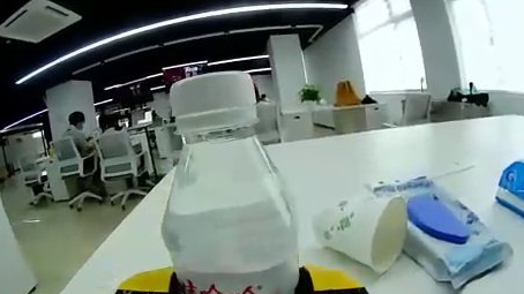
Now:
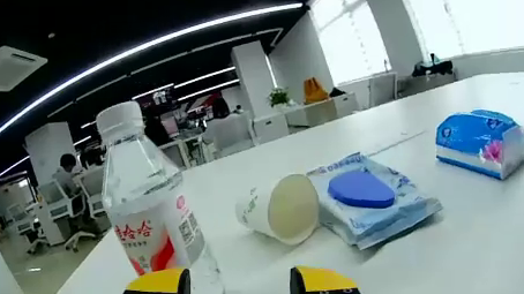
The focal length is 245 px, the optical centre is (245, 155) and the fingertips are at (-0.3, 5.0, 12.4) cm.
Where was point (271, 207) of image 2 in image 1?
[377, 233]
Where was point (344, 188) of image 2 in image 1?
[425, 216]
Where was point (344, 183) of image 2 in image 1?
[423, 210]
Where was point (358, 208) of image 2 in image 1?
[442, 241]
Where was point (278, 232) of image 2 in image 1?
[374, 259]
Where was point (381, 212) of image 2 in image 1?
[462, 249]
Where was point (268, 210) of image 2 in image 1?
[374, 235]
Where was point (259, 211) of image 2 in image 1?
[355, 232]
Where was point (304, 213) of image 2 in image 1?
[396, 240]
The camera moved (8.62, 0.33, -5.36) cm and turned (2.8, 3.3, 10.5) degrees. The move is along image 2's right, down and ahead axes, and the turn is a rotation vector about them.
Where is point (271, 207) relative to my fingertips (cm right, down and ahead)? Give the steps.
Same point in image 1: (377, 233)
Lens distortion: too large to triangulate
Depth by eye ~ 23.6 cm
Right of the camera = (x - centre x) * depth / focal length = (271 - 245) * 23.6 / 245 = 2.5 cm
Down from the camera = (y - centre y) * depth / focal length = (207 - 155) * 23.6 / 245 = 5.0 cm
Offset = (right, down, depth) - fingertips = (2.5, 5.0, 23.6) - (-0.3, 5.0, 12.4) = (2.8, 0.0, 11.2) cm
Between the fingers? no
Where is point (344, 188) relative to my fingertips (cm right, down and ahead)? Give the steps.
Same point in image 1: (425, 216)
Lens distortion: too large to triangulate
Depth by eye ~ 29.4 cm
Right of the camera ~ 12.7 cm
Down from the camera ~ 4.2 cm
Offset = (right, down, depth) - fingertips = (12.7, 4.2, 29.4) - (-0.3, 5.0, 12.4) = (13.0, -0.8, 17.0) cm
Between the fingers? no
